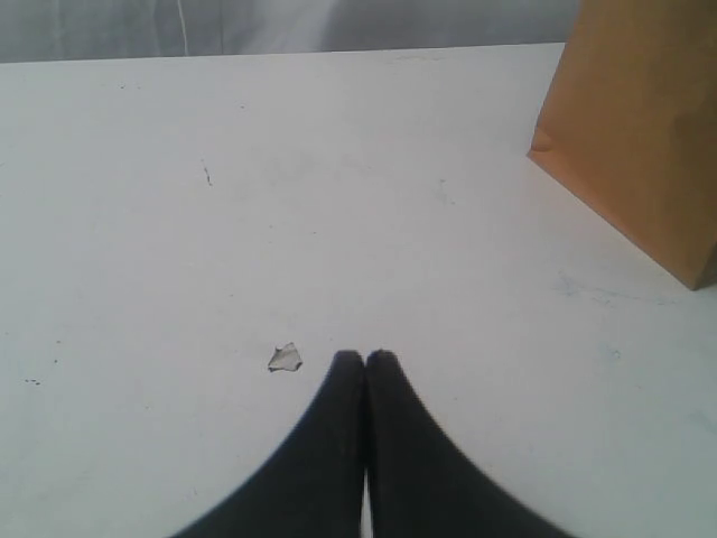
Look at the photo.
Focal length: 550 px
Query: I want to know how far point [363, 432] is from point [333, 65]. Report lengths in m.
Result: My estimate is 0.69m.
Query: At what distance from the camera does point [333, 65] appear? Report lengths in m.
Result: Roughly 0.73m.
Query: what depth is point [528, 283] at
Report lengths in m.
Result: It's 0.44m away.
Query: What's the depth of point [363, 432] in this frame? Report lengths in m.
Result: About 0.09m.
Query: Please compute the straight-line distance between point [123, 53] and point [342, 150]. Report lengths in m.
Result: It comes to 0.34m.
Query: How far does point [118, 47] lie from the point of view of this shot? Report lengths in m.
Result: I'd say 0.69m.
